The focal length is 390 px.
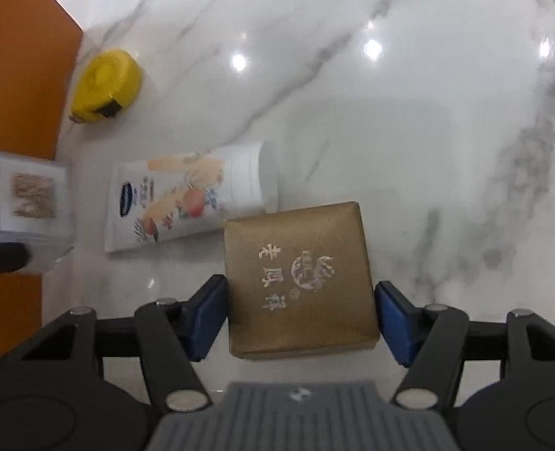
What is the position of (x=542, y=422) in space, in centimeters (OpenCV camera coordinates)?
(4.1, 3.3, 4.6)

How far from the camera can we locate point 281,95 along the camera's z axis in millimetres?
227

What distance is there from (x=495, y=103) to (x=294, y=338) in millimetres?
172

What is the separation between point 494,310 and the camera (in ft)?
0.556

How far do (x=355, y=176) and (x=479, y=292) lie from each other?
89mm

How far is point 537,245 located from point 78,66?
35.7 cm

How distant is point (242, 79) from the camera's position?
237 millimetres

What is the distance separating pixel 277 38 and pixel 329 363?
0.660ft

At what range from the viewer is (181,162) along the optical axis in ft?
0.693

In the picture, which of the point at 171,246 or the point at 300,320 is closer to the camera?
the point at 300,320

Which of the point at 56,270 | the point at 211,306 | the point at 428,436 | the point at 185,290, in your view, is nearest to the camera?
the point at 428,436

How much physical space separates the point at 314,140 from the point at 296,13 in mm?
102

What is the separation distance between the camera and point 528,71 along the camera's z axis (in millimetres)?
192

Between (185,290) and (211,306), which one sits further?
(185,290)

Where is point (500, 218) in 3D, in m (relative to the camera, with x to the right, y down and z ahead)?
(0.114, -0.002, 0.179)

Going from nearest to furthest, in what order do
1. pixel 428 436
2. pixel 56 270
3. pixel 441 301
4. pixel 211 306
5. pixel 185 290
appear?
pixel 428 436
pixel 211 306
pixel 441 301
pixel 185 290
pixel 56 270

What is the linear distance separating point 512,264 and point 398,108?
0.107 m

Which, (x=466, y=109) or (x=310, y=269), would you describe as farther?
(x=466, y=109)

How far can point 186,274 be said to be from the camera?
21.4 cm

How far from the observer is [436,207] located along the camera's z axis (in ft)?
0.621

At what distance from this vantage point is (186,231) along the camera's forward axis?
20.6cm

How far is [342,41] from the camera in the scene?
227 mm

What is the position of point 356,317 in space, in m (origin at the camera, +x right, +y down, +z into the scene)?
(0.027, 0.032, 0.130)
